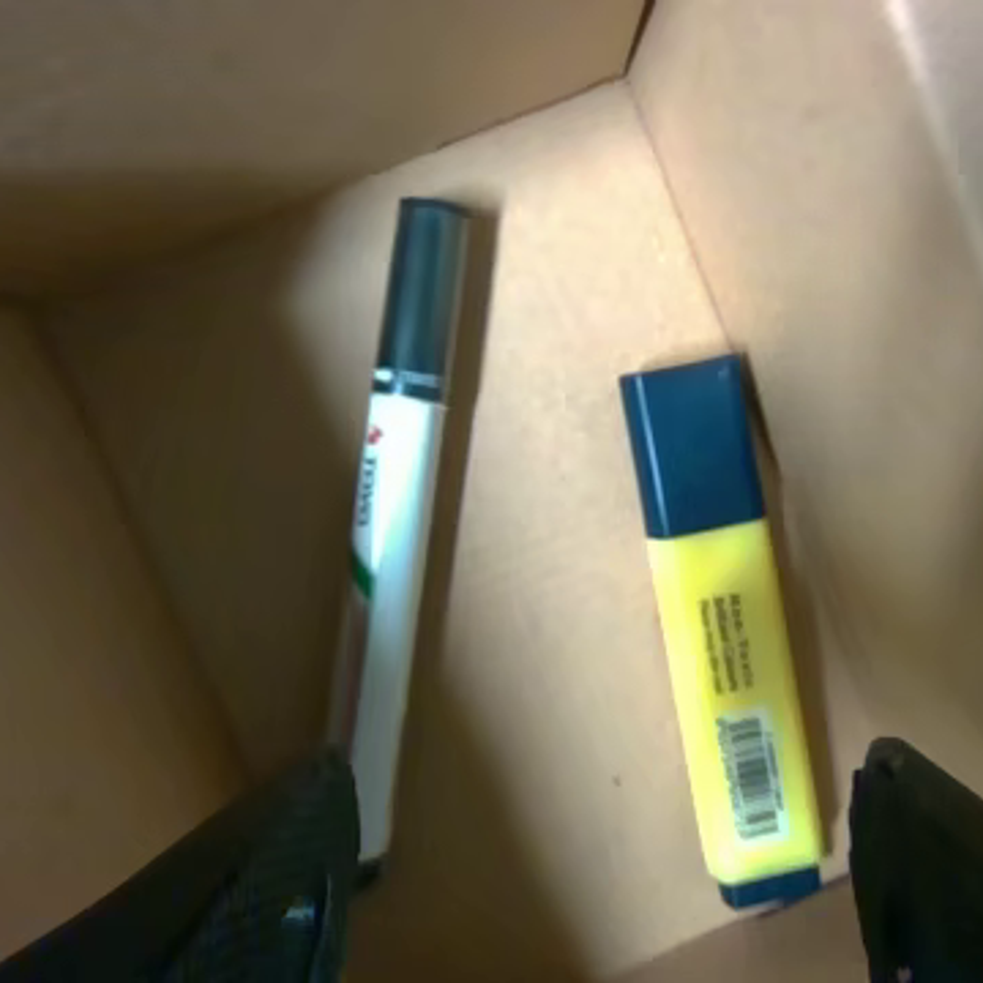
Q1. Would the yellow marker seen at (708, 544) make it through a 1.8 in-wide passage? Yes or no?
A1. yes

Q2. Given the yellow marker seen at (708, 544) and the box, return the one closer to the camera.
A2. the box

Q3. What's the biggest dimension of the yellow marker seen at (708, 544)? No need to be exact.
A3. approx. 4 in

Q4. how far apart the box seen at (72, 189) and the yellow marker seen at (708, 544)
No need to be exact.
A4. approx. 5 in

